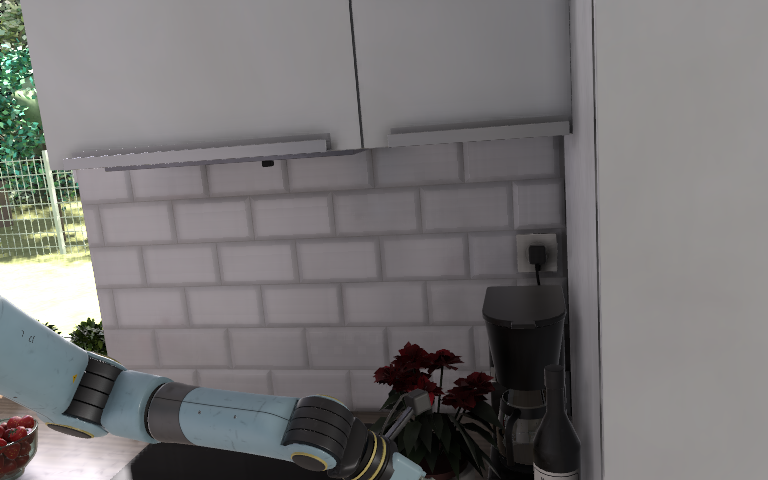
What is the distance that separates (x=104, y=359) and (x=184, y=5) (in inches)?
24.71

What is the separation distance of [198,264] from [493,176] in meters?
0.733

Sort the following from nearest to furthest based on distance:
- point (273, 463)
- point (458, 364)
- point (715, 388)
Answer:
point (715, 388)
point (273, 463)
point (458, 364)

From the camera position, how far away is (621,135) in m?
0.721

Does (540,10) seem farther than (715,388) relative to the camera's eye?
Yes

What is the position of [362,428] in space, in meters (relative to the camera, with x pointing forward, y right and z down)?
(0.775, -0.025, 0.220)

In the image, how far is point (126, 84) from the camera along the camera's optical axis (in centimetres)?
118.5

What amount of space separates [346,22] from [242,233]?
647 mm

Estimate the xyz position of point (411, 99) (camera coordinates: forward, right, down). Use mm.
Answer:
(1087, 45, -230)

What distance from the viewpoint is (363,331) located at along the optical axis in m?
1.550

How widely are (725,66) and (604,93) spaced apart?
4.76 inches

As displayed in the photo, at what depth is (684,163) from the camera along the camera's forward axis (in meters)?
0.714

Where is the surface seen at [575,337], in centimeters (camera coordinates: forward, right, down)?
(124.7, 36.0, 18.3)

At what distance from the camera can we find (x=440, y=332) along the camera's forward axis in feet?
4.958

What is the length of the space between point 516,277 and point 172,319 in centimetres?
84.7

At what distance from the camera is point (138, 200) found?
5.263 feet

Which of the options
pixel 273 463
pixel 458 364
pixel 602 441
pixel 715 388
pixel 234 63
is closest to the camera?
pixel 715 388

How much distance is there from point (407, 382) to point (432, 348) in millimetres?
438

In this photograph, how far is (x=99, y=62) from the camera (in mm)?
1187

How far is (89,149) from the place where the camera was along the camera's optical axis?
1.227 metres

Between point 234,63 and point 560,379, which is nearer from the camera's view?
point 560,379

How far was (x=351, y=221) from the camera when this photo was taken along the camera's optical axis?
1.500 metres

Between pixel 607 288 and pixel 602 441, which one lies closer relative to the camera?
pixel 607 288
